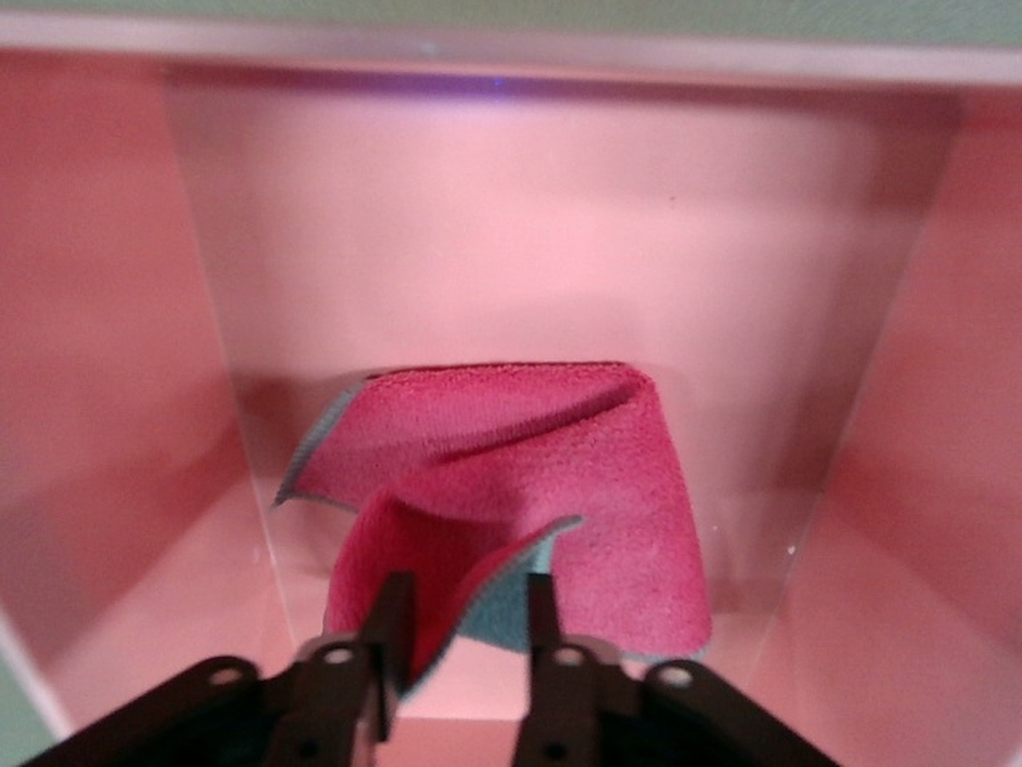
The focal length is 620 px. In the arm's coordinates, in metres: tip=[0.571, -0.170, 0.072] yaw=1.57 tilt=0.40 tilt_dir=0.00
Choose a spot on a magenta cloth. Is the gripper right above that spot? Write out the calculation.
Magenta cloth: at (463, 464)
Going straight down, the gripper lands at: (475, 582)
Offset right in the image ≈ -0.005 m
Offset up in the image ≈ 0.013 m
Image right, in the arm's axes = (cos(yaw), sin(yaw)) = (cos(1.57), sin(1.57)) = (0.001, 1.000)
Image up, in the arm's axes = (-sin(yaw), cos(yaw)) = (-1.000, 0.001)
Move = offset right × image right + offset up × image up = -0.005 × (0.001, 1.000) + 0.013 × (-1.000, 0.001) = (-0.013, -0.005) m
Goal = tip + move = (0.571, -0.170) + (-0.013, -0.005) = (0.558, -0.175) m
Distance to move = √((-0.013)² + (-0.005)²) = 0.014 m
Lined up (within 0.02 m)? 0.014 < 0.02, so yes
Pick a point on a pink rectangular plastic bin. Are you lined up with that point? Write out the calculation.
Pink rectangular plastic bin: at (243, 232)
Going straight down, the gripper lands at: (475, 582)
Offset right in the image ≈ -0.069 m
Offset up in the image ≈ 0.082 m
Image right, in the arm's axes = (cos(yaw), sin(yaw)) = (cos(1.57), sin(1.57)) = (0.001, 1.000)
Image up, in the arm's axes = (-sin(yaw), cos(yaw)) = (-1.000, 0.001)
Move = offset right × image right + offset up × image up = -0.069 × (0.001, 1.000) + 0.082 × (-1.000, 0.001) = (-0.082, -0.069) m
Goal = tip + move = (0.571, -0.170) + (-0.082, -0.069) = (0.489, -0.239) m
Distance to move = √((-0.082)² + (-0.069)²) = 0.107 m
Lined up (within 0.02 m)? 0.107 ≥ 0.02, so no
